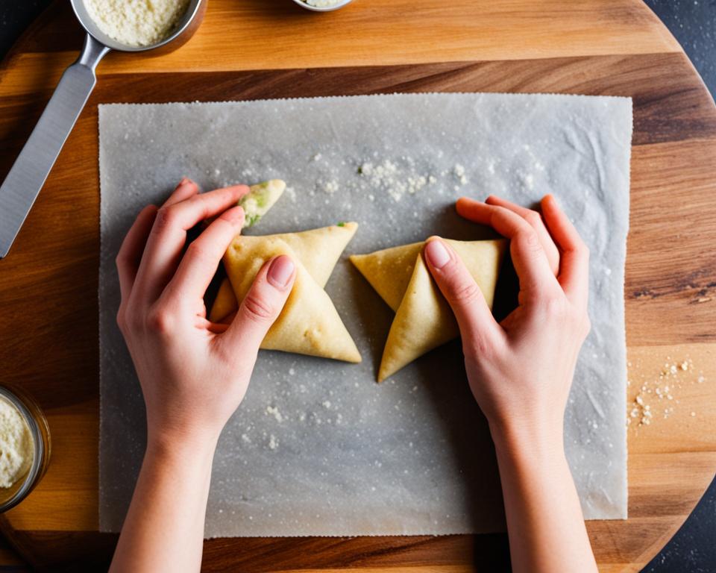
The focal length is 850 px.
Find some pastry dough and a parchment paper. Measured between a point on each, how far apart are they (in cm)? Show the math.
Pastry dough: pixel (424, 296), depth ≈ 51.8 cm
Parchment paper: pixel (394, 198), depth ≈ 54.6 cm
Gap in the image plane ≈ 6.5 cm
Depth gap = 54.6 - 51.8 = 2.8 cm
Straight-line distance = √(gap in the image plane² + depth gap²) = √(6.5² + 2.8²) = 7.1 cm
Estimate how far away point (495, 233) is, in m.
0.546
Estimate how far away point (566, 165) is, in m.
0.545
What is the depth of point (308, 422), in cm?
53.9
